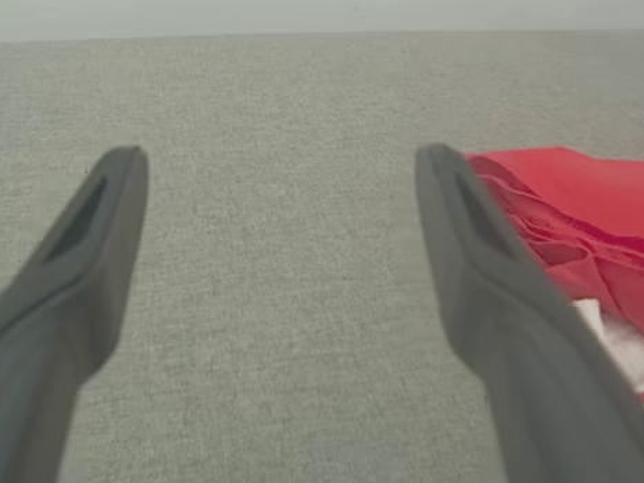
Query: Along the optical axis, what's the offset from the spot at <418, 467> to the spot at <529, 190>? [millimetres]
Result: 36 mm.
Query: Say the depth of the spot at <195, 294>. [millimetres]
Result: 275 mm.
Query: The spot at <256, 293> nearer to the lens than the spot at <42, 346>? Yes or no?
Result: No.
Query: Straight-line distance, the spot at <374, 372> to the spot at <42, 346>? [millimetres]
Result: 191 mm.
Query: How far does the camera sit from the spot at <374, 372>? [millimetres]
Result: 256 mm.
Query: Find out if the spot at <243, 314> is farther than 400 mm from the camera
Yes or no?
Result: No.
Query: If you measured straight from the spot at <418, 467> to the spot at <256, 293> with a ruler, what would you get? [millimetres]
Result: 88 mm.
Query: Q: distance between the spot at <529, 190> and the spot at <195, 294>? [millimetres]
Result: 137 mm.
